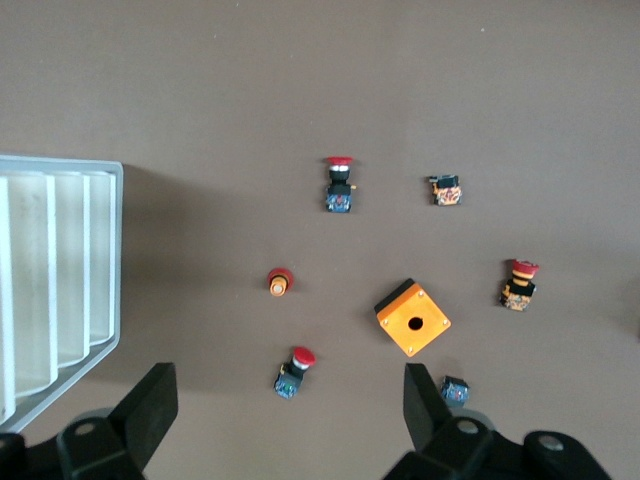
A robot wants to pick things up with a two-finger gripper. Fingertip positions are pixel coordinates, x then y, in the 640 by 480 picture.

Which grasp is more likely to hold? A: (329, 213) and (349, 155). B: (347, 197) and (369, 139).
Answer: A

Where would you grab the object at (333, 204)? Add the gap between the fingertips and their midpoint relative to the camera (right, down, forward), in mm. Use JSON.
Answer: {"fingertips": [[321, 184], [356, 185]], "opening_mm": 52, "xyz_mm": [24, -88, 571]}

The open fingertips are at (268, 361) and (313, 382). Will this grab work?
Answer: Yes

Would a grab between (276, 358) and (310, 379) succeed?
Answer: Yes

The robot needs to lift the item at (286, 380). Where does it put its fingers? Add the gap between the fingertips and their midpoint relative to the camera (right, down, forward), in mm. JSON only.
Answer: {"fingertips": [[277, 361], [308, 376]], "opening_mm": 57, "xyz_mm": [-47, 201, 624]}

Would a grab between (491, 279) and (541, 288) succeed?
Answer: Yes

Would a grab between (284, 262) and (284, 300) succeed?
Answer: Yes

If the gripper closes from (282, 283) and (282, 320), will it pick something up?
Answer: No

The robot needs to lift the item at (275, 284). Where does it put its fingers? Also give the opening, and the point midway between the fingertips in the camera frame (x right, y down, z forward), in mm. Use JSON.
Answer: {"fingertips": [[277, 298], [285, 264]], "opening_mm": 56, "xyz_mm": [-62, 56, 588]}

